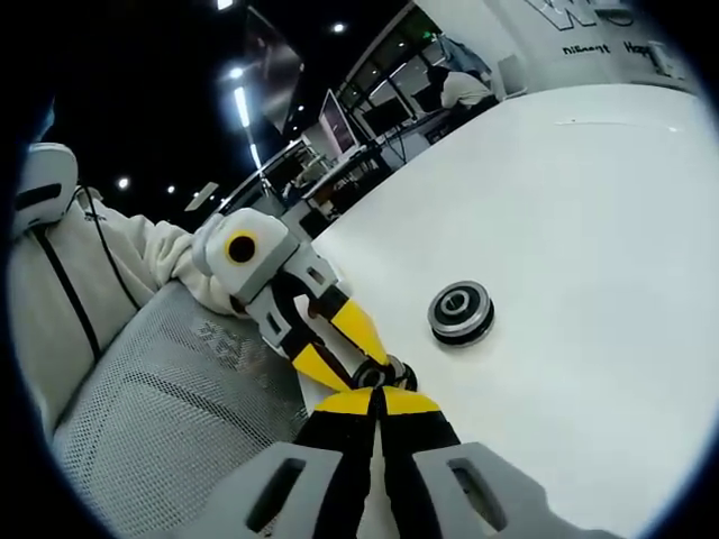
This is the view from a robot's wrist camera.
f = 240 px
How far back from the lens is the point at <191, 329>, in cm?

21.1 centimetres

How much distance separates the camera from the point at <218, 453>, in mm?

112 millimetres

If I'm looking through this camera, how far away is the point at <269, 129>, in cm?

376.7 centimetres

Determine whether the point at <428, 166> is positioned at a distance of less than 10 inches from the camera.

No

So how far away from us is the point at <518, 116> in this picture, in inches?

16.9 inches

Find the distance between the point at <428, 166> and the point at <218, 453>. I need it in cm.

59.6 centimetres

